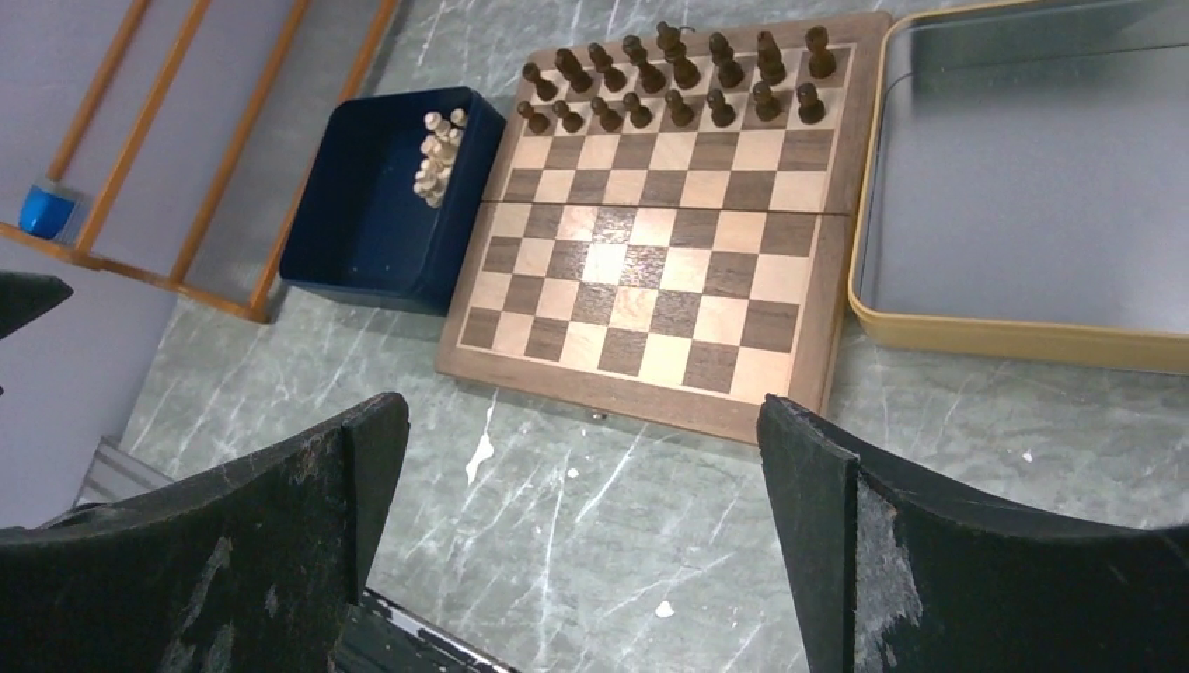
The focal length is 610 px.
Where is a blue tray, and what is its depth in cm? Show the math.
Pixel: (377, 246)
Edges: (359, 303), (424, 91)
Apparent size = sqrt((424 - 359)**2 + (303 - 91)**2) = 222 px
True size ~ 19.6 cm
Distance from the camera = focal length * true size / apparent size = 610 * 19.6 / 222 = 53.9 cm
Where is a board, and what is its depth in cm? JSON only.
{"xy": [645, 307], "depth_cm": 40.4}
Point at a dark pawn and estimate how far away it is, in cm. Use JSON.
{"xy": [547, 90], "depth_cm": 49.2}
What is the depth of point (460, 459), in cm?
46.9
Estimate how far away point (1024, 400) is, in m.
0.316
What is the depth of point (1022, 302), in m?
0.325
